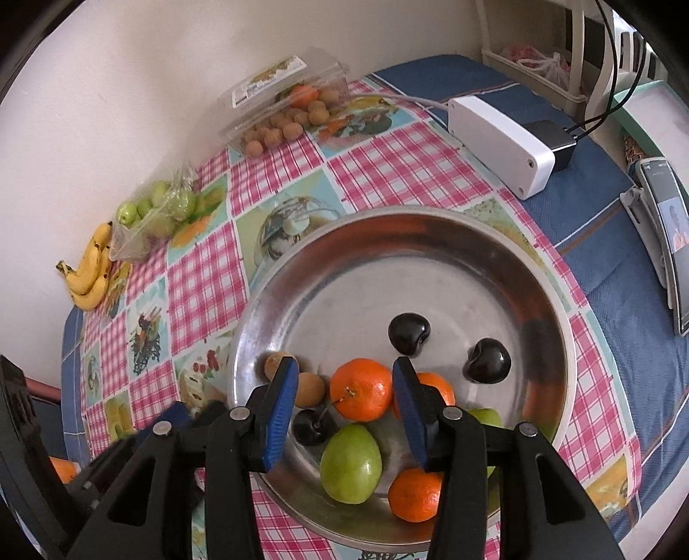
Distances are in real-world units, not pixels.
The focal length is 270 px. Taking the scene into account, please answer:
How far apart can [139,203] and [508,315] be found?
0.546 m

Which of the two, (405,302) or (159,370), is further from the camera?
(159,370)

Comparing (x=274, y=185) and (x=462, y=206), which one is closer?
(x=462, y=206)

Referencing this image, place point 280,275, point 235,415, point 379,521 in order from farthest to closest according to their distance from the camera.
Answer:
point 280,275 → point 379,521 → point 235,415

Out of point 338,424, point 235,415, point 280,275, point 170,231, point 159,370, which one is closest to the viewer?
point 235,415

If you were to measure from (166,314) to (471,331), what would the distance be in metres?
0.330

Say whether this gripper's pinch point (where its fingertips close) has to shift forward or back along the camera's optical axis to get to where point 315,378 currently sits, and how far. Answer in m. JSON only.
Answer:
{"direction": "forward", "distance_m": 0.049}

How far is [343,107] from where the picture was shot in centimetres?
29.9

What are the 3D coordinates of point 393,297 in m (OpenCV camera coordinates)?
(0.038, 0.001, 0.194)

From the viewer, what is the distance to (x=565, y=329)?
0.381 feet

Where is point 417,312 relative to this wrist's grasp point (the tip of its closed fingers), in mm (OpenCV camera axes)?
(52, -25, 56)

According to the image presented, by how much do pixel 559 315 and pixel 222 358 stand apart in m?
0.271

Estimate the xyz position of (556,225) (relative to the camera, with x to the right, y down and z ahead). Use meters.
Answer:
(0.183, -0.060, 0.166)

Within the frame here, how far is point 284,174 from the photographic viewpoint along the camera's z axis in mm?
279

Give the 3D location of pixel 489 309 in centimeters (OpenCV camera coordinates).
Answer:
(10.3, 0.9, 16.5)

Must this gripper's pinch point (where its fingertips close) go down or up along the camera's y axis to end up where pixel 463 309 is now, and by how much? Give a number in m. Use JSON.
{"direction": "up", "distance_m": 0.027}

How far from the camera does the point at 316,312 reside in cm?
20.8

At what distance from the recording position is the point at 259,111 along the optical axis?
0.239 metres

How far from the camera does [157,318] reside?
28.4cm

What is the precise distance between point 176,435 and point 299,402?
11.5cm

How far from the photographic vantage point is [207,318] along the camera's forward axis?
0.823 ft

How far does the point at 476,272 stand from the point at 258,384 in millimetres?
184

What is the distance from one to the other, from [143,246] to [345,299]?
0.332 m

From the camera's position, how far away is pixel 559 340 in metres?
0.118

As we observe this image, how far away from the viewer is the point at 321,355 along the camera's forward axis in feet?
0.649

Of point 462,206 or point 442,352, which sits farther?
point 462,206

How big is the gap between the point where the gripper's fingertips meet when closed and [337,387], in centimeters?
3.2
